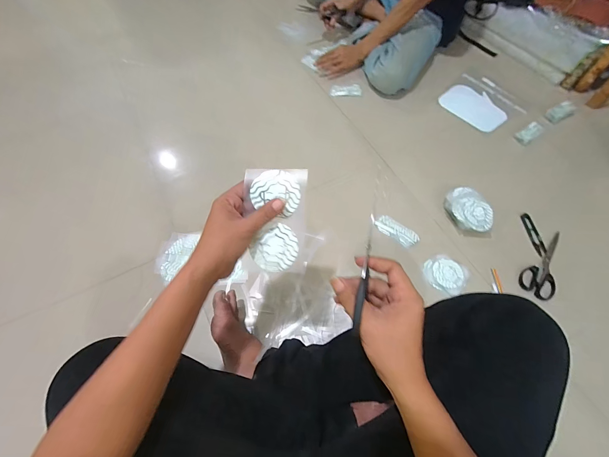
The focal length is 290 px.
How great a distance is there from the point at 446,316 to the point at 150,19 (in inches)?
90.56

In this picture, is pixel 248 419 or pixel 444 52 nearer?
pixel 248 419

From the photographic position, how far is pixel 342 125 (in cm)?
91.3

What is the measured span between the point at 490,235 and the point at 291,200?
0.60m

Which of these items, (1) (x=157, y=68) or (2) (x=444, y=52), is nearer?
(2) (x=444, y=52)

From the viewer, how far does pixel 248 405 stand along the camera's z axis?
0.45 m

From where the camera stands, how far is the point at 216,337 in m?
0.52

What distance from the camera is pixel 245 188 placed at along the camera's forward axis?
39.8 cm

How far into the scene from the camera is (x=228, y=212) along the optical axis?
0.38 m

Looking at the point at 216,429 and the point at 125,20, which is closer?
the point at 216,429

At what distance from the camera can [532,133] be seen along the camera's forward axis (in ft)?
2.77

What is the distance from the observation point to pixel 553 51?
99.1 centimetres

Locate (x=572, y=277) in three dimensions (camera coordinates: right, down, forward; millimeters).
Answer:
(791, 146, 846)

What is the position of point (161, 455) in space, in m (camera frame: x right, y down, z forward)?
(-0.186, 0.296, 0.373)

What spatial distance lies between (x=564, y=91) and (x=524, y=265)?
731 mm

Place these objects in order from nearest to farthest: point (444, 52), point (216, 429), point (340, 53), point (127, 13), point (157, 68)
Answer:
point (216, 429) < point (340, 53) < point (444, 52) < point (127, 13) < point (157, 68)

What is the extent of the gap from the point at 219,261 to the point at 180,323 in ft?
0.28

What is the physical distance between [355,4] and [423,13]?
26.7cm

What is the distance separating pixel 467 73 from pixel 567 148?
1.330 ft

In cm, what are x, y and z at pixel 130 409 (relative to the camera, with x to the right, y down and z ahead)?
(-18.7, 19.4, 30.8)

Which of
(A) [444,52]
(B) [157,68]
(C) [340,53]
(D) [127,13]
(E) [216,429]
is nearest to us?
(E) [216,429]

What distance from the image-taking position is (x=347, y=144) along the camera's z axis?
2.870 feet

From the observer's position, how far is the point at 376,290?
14.37 inches
